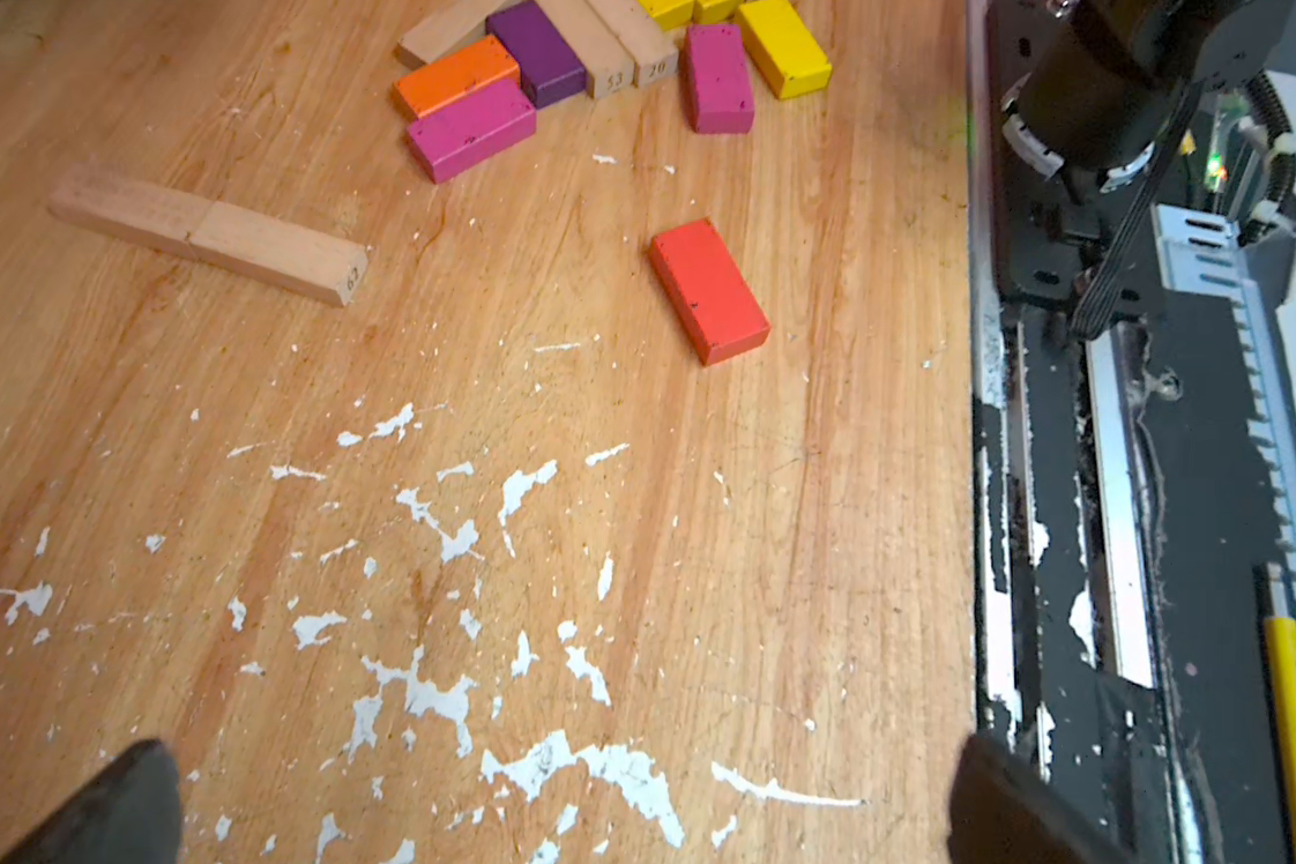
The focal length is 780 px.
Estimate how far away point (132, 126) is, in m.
0.40
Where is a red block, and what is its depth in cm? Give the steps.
Pixel: (723, 318)
Edge pixels: (678, 229), (740, 352)
Size in the image = sqrt((740 - 678)**2 + (352 - 229)**2) = 138 px
Physical size ~ 6.1 cm
Distance = focal length * physical size / size in the image = 780 * 6.1 / 138 = 34.5 cm
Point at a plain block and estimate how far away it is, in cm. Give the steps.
Pixel: (461, 135)
Edge pixels: (419, 156), (526, 101)
Size in the image = sqrt((526 - 419)**2 + (156 - 101)**2) = 120 px
Physical size ~ 6.1 cm
Distance = focal length * physical size / size in the image = 780 * 6.1 / 120 = 39.6 cm
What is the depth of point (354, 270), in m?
0.35
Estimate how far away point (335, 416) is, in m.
0.33
